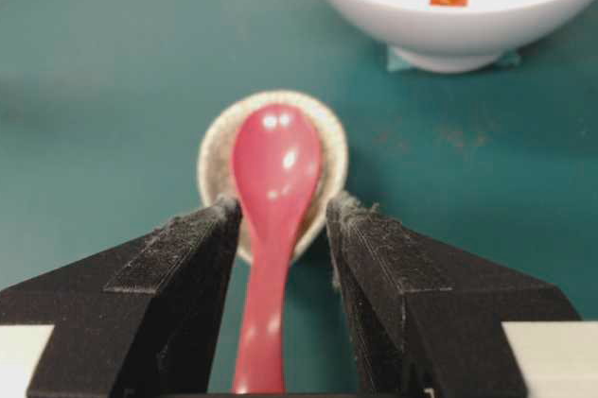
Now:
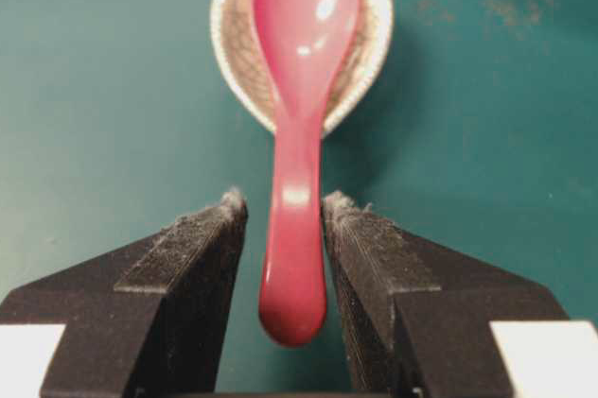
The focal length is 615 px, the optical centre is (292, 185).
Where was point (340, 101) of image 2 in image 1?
[308, 228]
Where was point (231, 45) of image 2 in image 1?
[215, 189]
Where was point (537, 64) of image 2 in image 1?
[485, 182]
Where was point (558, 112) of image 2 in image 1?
[504, 223]
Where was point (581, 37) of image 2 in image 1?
[523, 154]
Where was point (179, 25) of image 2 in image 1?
[179, 170]
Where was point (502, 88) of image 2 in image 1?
[454, 205]
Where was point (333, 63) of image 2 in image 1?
[300, 200]
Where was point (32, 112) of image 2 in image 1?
[57, 254]
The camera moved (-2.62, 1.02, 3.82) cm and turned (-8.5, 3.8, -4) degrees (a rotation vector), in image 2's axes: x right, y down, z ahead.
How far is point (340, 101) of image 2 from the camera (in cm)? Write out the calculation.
Same point in image 1: (308, 228)
Lens distortion: small
With the camera's turn undone = (308, 228) rotated by (8.5, -3.8, 4) degrees = (267, 136)
Shift in x = 267 - 340 = -73 px
Pixels from centre = 267 - 292 = -25 px
Depth = (focal length * move right - pixels from centre * move ahead) / shift = (615 * (-2.62) - (-25) * 3.82) / (-73) = (-1611.3 - (-95.5)) / (-73) = -1515.8 / (-73) = 20.8 cm
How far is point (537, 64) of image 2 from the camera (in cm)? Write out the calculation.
Same point in image 1: (485, 182)
Lens distortion: small
With the camera's turn undone = (485, 182) rotated by (8.5, -3.8, 4) degrees = (446, 103)
Shift in x = 446 - 537 = -91 px
Pixels from centre = 446 - 292 = 154 px
Depth = (focal length * move right - pixels from centre * move ahead) / shift = (615 * (-2.62) - 154 * 3.82) / (-91) = (-1611.3 - 588.28) / (-91) = -2199.58 / (-91) = 24.2 cm
